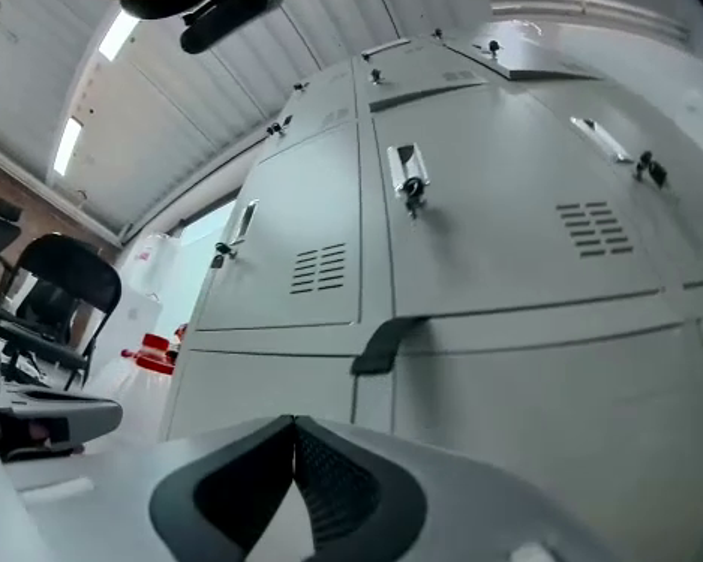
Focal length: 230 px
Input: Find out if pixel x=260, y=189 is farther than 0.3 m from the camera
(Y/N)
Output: Y.
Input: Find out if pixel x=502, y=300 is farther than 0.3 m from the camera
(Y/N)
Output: N.
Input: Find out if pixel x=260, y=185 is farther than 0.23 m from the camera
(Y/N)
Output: Y.
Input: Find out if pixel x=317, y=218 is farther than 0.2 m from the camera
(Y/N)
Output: Y.
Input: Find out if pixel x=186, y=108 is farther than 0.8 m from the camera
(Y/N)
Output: Y.
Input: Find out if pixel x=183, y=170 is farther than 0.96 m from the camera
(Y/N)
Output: Y.
